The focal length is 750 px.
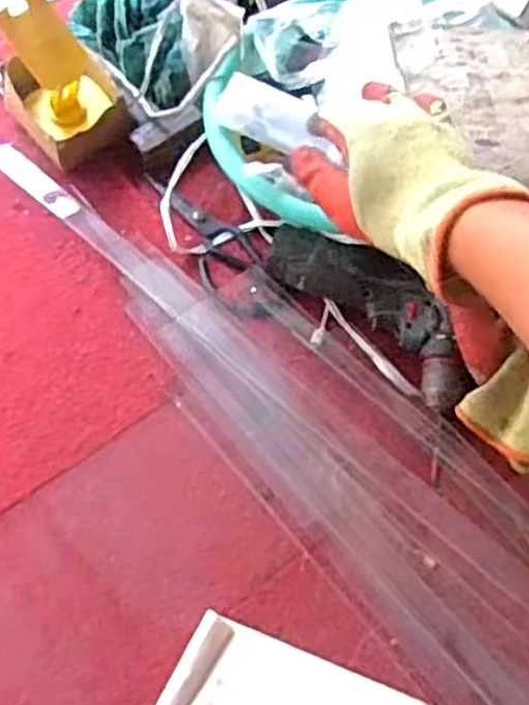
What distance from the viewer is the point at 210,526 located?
2.032ft

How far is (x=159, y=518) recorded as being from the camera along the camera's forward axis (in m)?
0.62

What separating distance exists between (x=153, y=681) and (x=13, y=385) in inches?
11.33

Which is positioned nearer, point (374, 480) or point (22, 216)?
point (374, 480)

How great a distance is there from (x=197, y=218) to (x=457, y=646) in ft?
1.51

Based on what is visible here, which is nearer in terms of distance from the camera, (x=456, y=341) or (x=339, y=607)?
(x=339, y=607)

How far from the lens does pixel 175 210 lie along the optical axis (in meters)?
0.77

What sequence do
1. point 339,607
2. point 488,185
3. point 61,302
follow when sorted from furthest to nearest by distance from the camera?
point 61,302
point 339,607
point 488,185

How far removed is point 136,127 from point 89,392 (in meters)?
0.30

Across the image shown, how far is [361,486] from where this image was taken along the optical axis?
0.62 metres

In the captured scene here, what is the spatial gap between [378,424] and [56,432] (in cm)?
28.3

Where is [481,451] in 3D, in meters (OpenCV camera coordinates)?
(0.181, 0.083, 0.635)

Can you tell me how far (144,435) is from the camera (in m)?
0.66

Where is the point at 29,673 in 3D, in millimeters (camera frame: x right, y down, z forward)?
(-179, 244, 563)

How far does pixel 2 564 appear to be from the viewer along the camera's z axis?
0.60 m

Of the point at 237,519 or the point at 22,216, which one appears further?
the point at 22,216

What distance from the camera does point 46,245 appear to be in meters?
0.75

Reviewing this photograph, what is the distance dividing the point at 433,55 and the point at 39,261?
16.57 inches

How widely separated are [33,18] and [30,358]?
0.34 meters

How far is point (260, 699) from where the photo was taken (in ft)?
1.77

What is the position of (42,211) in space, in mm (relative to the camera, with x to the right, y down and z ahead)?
(-231, -146, 773)

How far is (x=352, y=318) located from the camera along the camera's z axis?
2.284 feet

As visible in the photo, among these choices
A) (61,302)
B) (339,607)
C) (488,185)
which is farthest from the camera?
(61,302)
